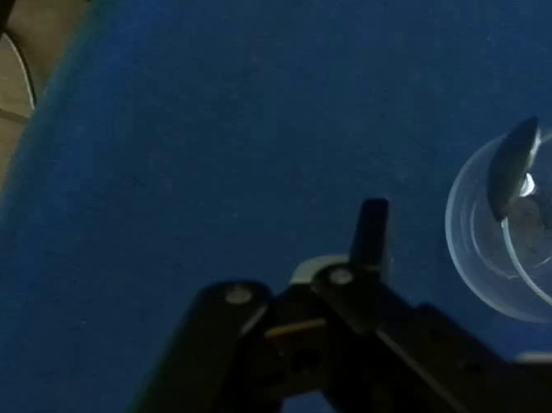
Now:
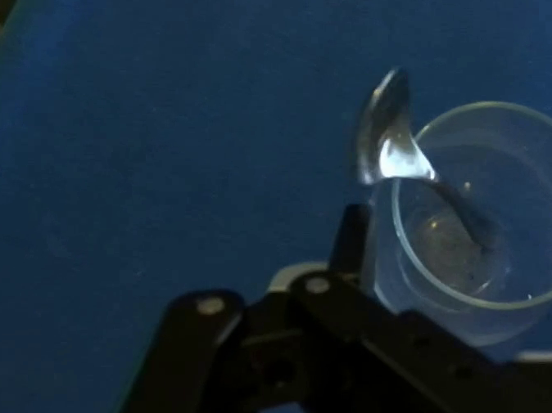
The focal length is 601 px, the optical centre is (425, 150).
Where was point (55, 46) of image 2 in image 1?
out of view
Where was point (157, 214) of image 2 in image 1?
[253, 162]
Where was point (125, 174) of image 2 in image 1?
[225, 121]
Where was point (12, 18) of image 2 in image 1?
out of view
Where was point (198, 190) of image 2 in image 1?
[290, 143]
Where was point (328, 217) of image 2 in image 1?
[407, 180]
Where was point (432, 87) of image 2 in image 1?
[516, 62]
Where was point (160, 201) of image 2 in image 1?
[255, 150]
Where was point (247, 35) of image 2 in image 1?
out of view
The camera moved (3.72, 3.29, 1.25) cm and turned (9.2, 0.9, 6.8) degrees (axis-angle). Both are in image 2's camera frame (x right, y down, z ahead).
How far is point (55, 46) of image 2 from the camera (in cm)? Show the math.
Same point in image 1: out of view, so can't triangulate
Depth ≈ 28.4 cm
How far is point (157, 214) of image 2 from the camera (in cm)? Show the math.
Same point in image 1: (253, 162)
Lens distortion: small
Without the rotation = (253, 162) rotated by (-9.2, -0.9, -6.8) degrees = (248, 281)
Disparity in x = 248 - 157 = 91 px
Pixels from centre = 248 - 425 = -177 px
Depth = (focal length × move right - pixels from centre × move ahead) / disparity = (601 × 3.72 - (-177) × 1.25) / 91 = (2235.72 - (-221.25)) / 91 = 2456.97 / 91 = 27.0 cm
